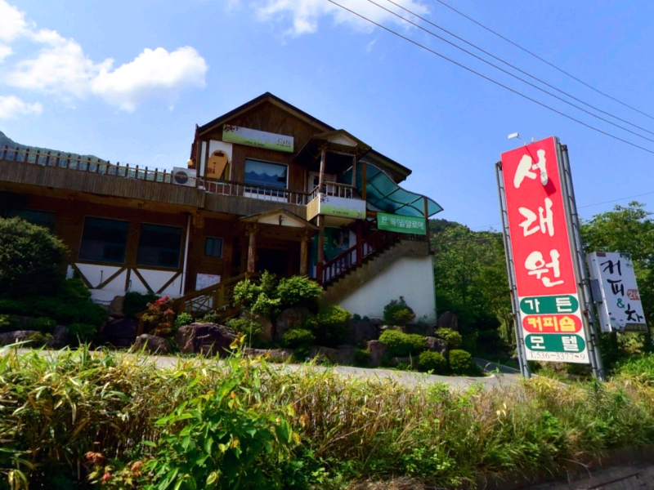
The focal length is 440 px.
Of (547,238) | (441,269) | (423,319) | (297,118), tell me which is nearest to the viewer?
(547,238)

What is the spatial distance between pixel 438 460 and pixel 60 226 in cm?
1463

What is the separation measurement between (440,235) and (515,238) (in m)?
29.2

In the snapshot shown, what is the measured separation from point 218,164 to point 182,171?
255 centimetres

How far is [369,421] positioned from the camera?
3.97 meters

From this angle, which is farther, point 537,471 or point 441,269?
point 441,269

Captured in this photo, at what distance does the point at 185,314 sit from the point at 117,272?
4231 millimetres

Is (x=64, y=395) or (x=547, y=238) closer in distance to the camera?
(x=64, y=395)

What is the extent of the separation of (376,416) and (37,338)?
8.28 m

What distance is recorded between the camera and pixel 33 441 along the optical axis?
2785 mm

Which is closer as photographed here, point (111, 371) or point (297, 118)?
point (111, 371)

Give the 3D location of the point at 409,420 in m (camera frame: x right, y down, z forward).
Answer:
(0.80, 1.69, 4.22)

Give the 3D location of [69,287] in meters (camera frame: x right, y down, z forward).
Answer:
(-7.24, 1.18, 12.34)

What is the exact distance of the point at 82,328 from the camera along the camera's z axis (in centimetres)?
1110

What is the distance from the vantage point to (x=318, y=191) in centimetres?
1616

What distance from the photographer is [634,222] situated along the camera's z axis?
1281 cm

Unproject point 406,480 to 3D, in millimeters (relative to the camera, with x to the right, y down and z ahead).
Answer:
(671, 1985, 3699)

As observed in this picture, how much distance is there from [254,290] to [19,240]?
6.10 meters

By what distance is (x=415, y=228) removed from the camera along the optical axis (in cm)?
1622

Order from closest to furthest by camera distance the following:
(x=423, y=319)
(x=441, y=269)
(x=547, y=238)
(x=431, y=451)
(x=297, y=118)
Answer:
1. (x=431, y=451)
2. (x=547, y=238)
3. (x=423, y=319)
4. (x=297, y=118)
5. (x=441, y=269)

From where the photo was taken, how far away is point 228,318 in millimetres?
12906

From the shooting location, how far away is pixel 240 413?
9.43 feet

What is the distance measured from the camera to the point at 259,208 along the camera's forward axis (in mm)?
15719
